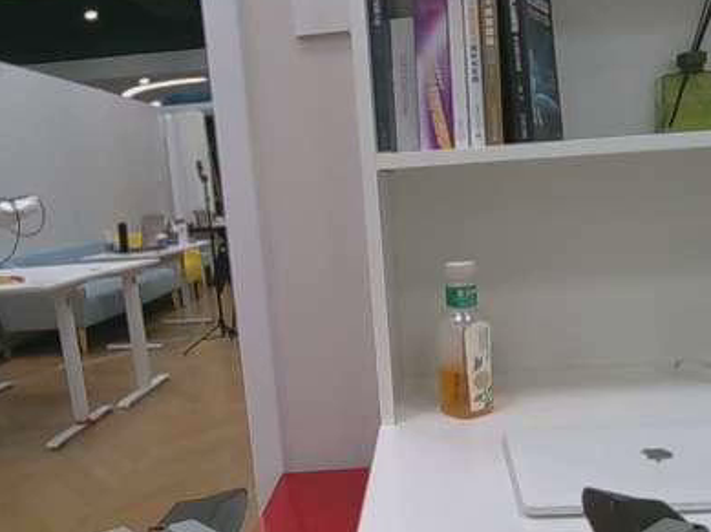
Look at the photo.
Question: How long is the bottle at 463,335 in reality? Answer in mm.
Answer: 207 millimeters, roughly.

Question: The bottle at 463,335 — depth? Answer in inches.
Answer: 36.2 inches or so.

